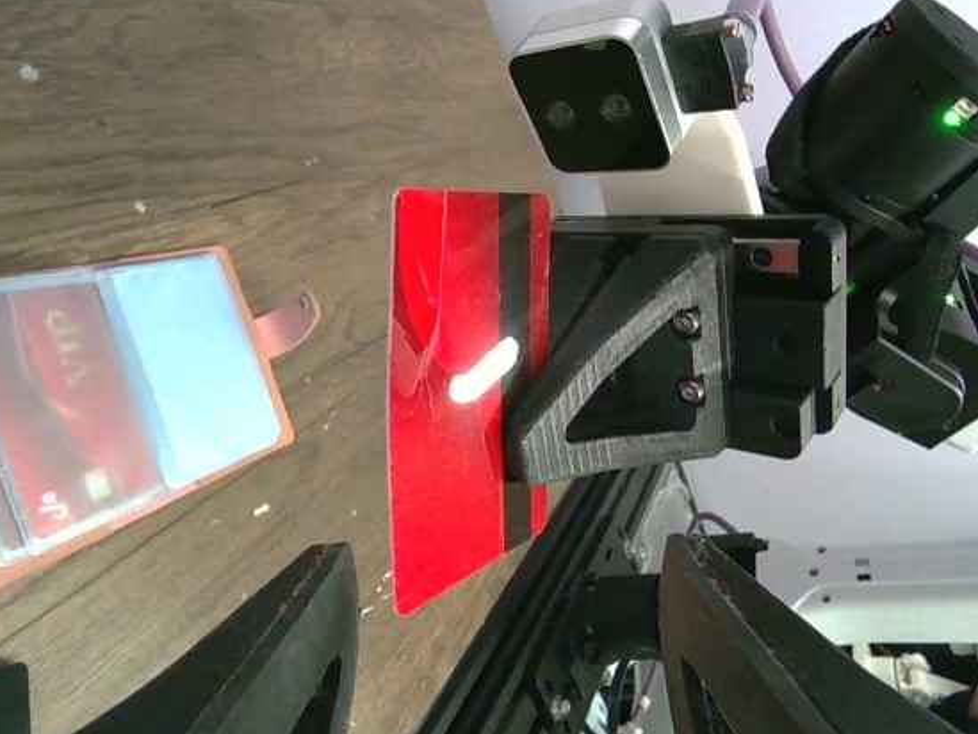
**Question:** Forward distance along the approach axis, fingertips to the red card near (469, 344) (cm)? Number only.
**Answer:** 6.5

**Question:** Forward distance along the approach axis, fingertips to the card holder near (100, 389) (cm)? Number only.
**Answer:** 16.0

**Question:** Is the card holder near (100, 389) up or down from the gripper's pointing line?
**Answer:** down

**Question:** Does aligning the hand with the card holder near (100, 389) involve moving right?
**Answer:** no

